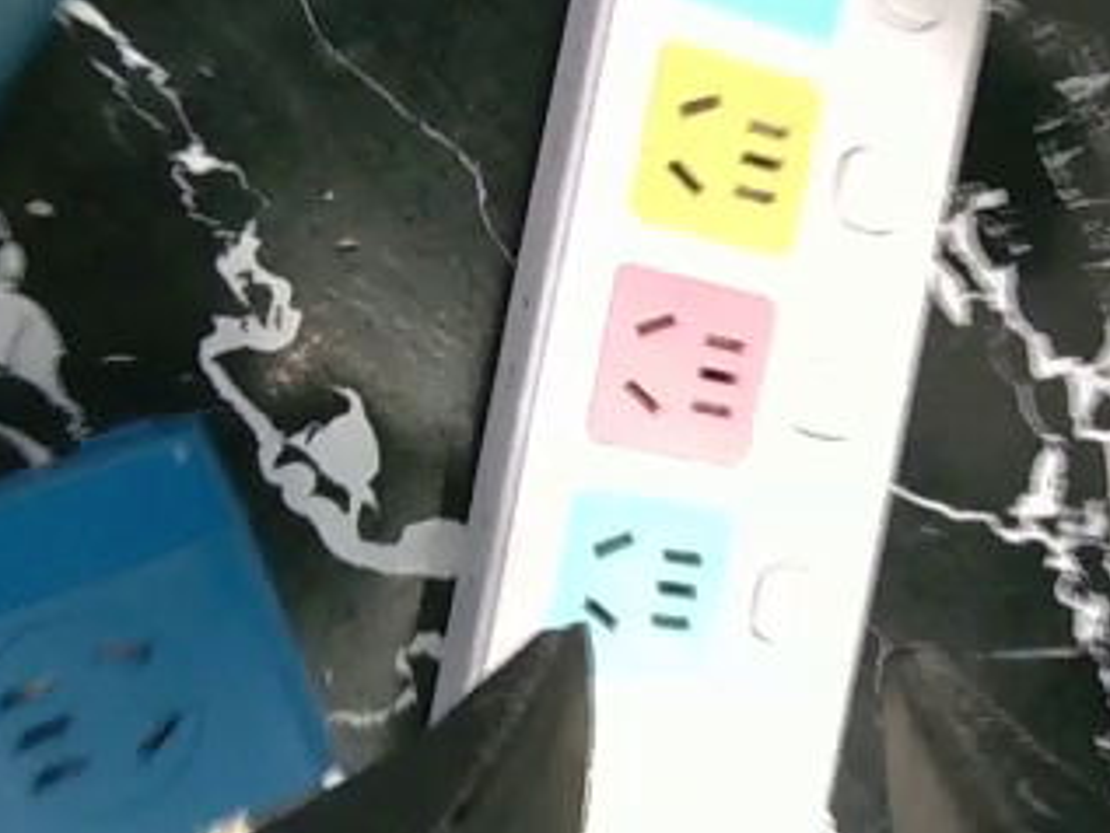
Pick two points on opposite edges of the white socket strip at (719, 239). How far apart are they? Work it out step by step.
Real size ≈ 7.9 cm
Edges: (534, 202), (925, 281)
Size in pixels = √((925 - 534)² + (281 - 202)²) = 399 px
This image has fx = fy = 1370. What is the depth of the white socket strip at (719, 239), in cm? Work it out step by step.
Distance from the camera = focal length · real size / size in pixels = 1370 · 7.9 / 399 = 27.1 cm
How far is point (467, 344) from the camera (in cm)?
27.4
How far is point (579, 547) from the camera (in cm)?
25.6
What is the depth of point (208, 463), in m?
0.206
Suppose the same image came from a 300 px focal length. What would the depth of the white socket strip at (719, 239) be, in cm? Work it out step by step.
Distance from the camera = focal length · real size / size in pixels = 300 · 7.9 / 399 = 5.9 cm
